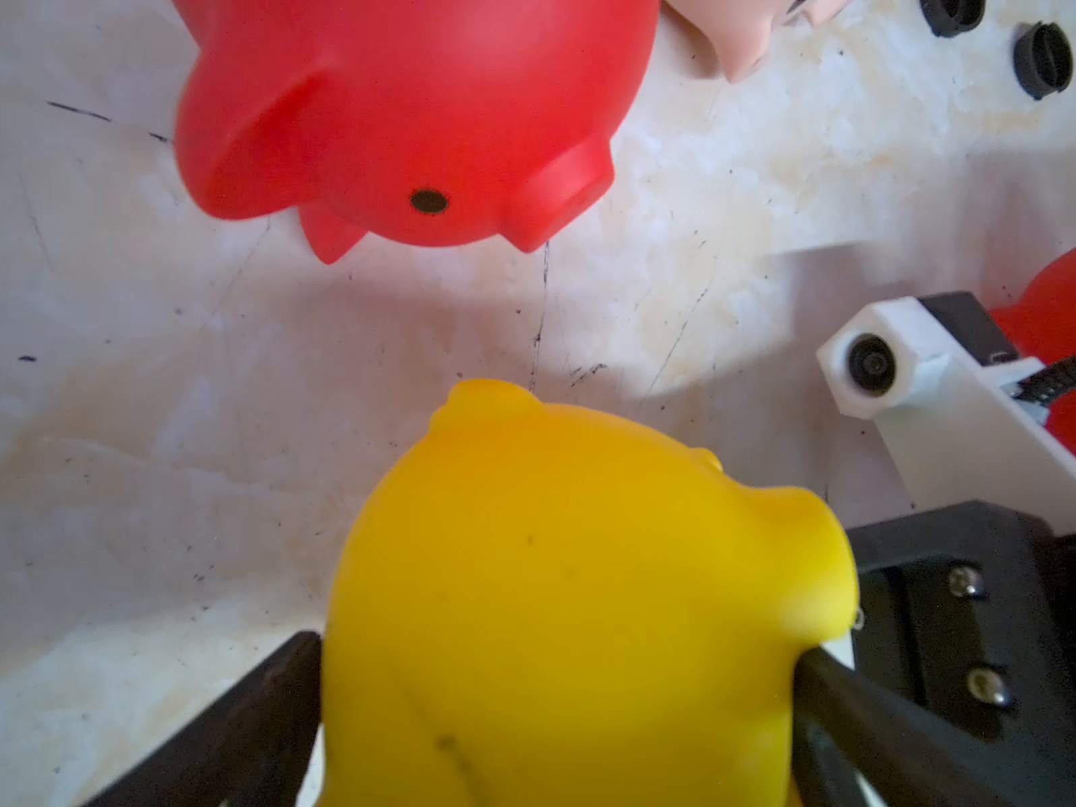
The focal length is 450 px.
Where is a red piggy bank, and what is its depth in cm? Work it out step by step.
Pixel: (424, 119)
Edges: (176, 131), (614, 131)
Size in pixels = 614 - 176 = 438 px
Physical size ≈ 8.1 cm
Depth = focal length * physical size / size in pixels = 450 * 8.1 / 438 = 8.3 cm
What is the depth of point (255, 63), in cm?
6.9
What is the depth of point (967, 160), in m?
0.228
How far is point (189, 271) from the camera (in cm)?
13.5
